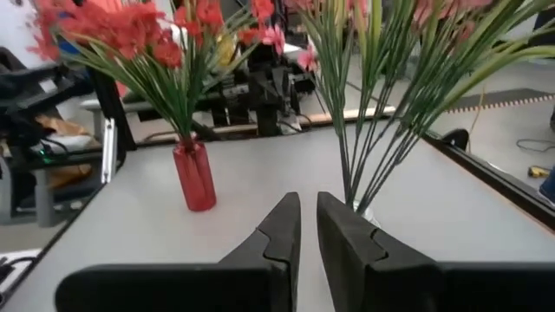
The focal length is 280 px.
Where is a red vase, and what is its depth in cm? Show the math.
Pixel: (189, 156)
Opposite edges: (187, 144), (203, 210)
Span in pixels = √((203 − 187)² + (210 − 144)²) = 68 px
Actual span ≈ 11.5 cm
Distance from the camera = focal length × actual span ÷ span in pixels = 280 × 11.5 ÷ 68 = 47.4 cm
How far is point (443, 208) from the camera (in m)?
0.442
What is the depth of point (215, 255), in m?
0.388
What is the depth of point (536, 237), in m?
0.376
